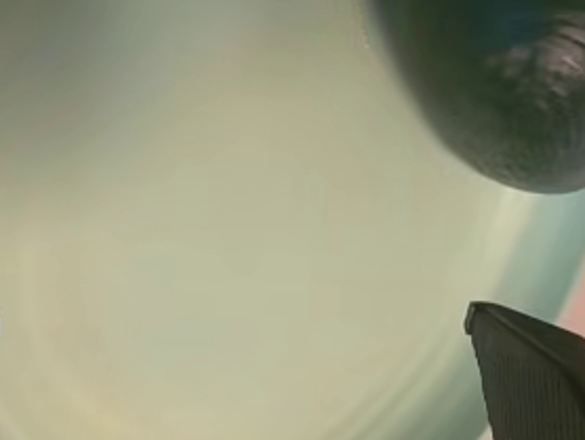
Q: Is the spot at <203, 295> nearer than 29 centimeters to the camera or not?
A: Yes
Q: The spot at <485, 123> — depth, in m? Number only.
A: 0.20
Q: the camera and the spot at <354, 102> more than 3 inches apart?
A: Yes
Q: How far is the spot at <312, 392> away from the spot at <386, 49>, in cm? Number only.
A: 9
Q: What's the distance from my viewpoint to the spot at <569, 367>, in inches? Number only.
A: 4
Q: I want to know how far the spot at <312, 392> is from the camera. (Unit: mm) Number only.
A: 233
